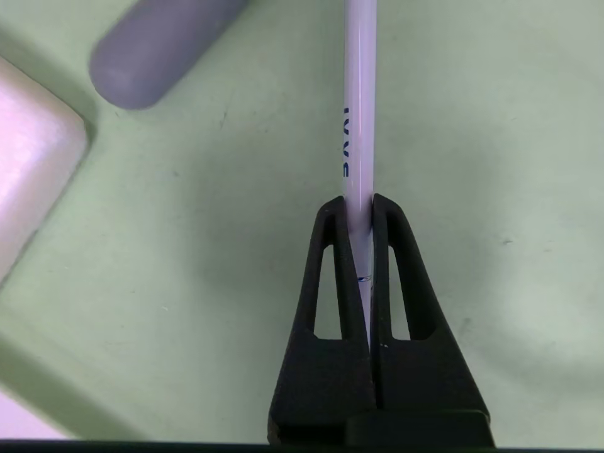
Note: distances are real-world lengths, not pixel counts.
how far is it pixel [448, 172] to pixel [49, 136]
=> 128 mm
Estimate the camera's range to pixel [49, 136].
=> 124 mm
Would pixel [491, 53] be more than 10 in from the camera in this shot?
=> No
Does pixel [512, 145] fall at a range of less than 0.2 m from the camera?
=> Yes
